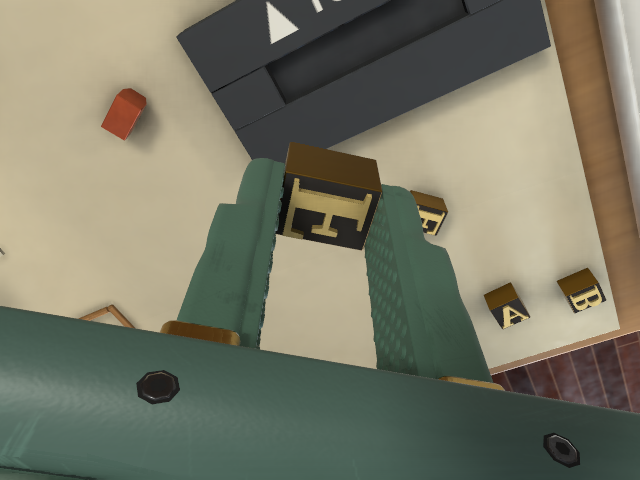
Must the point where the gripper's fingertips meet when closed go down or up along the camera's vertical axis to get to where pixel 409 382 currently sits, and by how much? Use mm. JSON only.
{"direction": "down", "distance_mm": 31}

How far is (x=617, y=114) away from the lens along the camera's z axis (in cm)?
36.3

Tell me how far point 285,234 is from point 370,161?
0.117 ft

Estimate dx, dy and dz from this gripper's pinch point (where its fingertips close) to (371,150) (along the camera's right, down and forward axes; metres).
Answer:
(0.037, -0.056, 0.227)

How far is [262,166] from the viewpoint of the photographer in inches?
5.44

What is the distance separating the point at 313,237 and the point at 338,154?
0.03m

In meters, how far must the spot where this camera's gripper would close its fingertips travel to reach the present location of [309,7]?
0.20

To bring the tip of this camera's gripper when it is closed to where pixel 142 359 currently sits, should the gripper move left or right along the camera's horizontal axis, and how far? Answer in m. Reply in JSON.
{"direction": "left", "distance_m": 0.023}

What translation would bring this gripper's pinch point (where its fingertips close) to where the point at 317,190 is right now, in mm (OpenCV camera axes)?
(-3, -2, -10)

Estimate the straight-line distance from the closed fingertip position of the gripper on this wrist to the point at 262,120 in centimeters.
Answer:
21.2

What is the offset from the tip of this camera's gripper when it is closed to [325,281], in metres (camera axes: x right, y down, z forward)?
(0.003, 0.049, 0.297)

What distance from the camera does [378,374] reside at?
0.221 feet

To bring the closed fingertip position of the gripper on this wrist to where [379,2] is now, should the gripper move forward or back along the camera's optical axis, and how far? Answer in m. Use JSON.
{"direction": "forward", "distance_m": 0.153}

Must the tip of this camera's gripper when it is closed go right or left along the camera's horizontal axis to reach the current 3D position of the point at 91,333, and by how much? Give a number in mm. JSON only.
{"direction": "left", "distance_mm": 30}

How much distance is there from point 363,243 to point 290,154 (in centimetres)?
3.4

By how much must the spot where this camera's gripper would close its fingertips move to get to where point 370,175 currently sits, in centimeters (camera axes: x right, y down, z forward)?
(1.3, -0.7, -0.4)

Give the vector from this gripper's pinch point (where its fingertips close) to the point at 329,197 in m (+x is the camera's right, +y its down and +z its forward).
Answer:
(0.001, 0.000, -0.009)

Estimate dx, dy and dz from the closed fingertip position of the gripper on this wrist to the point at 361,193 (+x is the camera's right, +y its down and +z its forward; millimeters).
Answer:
(10, -1, -10)

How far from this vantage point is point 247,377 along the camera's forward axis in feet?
0.20

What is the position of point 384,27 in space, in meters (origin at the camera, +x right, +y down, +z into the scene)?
(0.041, -0.136, 0.324)
